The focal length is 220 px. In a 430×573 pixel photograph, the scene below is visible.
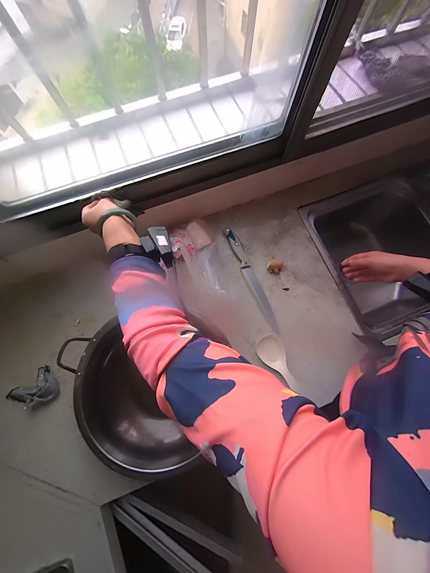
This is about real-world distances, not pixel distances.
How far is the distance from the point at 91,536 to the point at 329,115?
1344mm

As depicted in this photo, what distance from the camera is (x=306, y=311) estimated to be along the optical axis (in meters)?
0.593

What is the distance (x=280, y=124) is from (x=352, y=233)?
22.95 inches

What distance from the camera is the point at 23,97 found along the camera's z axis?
472 millimetres

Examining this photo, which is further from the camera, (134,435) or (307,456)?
(134,435)

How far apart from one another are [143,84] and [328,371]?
2.766 ft

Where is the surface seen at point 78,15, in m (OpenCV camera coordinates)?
(-0.250, -0.495, 0.403)

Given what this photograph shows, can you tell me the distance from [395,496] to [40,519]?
98.4 centimetres

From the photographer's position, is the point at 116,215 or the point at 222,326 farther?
the point at 222,326

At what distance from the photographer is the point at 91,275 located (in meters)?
0.591

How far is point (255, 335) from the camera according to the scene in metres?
0.580

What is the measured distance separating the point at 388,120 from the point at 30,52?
797mm

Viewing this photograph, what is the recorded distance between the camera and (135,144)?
0.566 meters

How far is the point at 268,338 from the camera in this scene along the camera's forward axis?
1.875 feet

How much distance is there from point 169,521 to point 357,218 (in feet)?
3.704

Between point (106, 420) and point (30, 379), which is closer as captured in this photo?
point (106, 420)

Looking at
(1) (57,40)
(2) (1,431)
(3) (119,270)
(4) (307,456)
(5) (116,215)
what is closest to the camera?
(4) (307,456)

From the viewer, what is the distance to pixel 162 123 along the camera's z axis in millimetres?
583

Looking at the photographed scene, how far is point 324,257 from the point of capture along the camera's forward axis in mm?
631

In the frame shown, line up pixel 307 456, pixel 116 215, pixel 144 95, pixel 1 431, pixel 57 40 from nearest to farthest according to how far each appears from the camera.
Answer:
pixel 307 456, pixel 116 215, pixel 57 40, pixel 1 431, pixel 144 95

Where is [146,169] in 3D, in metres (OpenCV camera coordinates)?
(-0.143, -0.244, 0.460)

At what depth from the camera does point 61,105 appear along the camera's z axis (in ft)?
1.673

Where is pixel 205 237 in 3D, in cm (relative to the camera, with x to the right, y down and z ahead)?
(-2.5, -13.0, 58.3)
